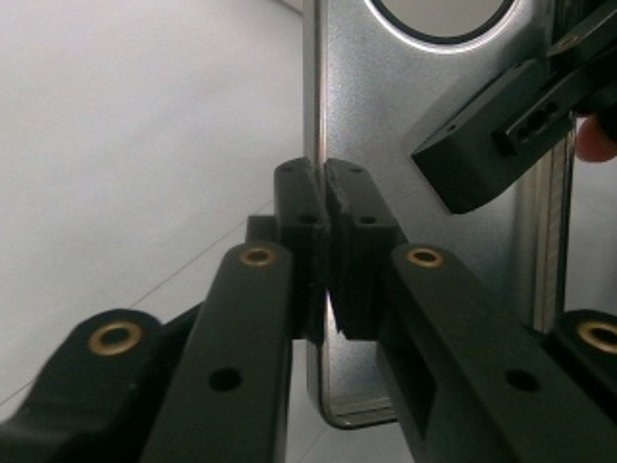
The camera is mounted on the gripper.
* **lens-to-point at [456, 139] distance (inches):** 4
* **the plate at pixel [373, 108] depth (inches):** 5
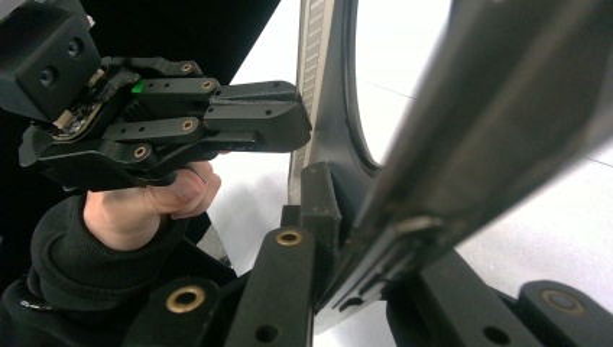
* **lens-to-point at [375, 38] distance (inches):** 10
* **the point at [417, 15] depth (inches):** 9
